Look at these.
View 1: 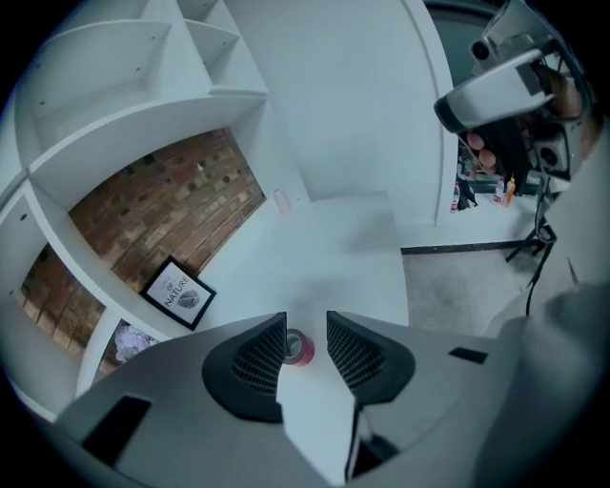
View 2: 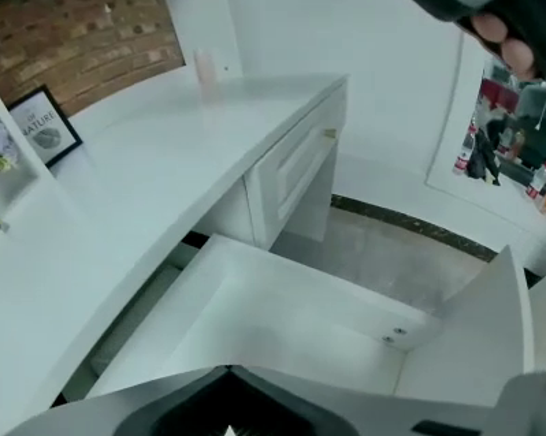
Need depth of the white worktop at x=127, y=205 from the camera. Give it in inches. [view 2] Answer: Somewhere near 5.8 inches.
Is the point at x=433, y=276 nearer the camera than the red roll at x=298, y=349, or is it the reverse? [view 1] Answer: The red roll at x=298, y=349, by the look of it.
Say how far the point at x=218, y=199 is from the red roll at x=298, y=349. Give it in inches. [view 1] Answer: Roughly 25.3 inches.
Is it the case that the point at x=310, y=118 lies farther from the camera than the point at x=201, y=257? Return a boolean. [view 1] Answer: True
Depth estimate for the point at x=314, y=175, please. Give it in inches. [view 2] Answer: 16.9 inches or so.
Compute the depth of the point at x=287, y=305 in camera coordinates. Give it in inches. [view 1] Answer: I'd estimate 12.8 inches.
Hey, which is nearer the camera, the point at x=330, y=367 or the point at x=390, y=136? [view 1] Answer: The point at x=330, y=367, I think.
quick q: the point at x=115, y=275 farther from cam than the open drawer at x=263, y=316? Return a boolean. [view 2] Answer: False
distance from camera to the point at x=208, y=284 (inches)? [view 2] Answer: Looks like 10.5 inches.
